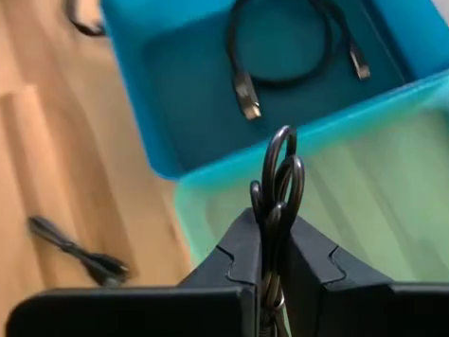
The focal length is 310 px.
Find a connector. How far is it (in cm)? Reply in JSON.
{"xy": [242, 81], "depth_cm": 28.8}
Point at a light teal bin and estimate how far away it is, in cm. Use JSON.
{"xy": [422, 158], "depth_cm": 28.4}
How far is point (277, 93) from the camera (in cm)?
30.7
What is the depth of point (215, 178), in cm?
25.6
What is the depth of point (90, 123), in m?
0.315
